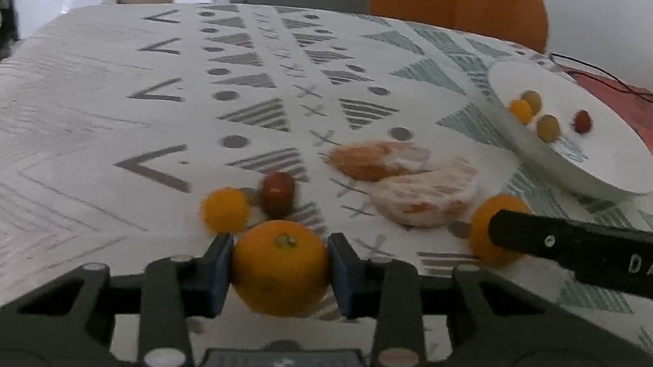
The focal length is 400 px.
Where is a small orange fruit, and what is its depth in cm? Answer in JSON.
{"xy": [279, 264], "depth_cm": 12.6}
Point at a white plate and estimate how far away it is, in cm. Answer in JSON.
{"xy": [609, 163], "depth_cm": 30.7}
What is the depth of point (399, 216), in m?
0.223
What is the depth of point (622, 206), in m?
0.269
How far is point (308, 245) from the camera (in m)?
0.132
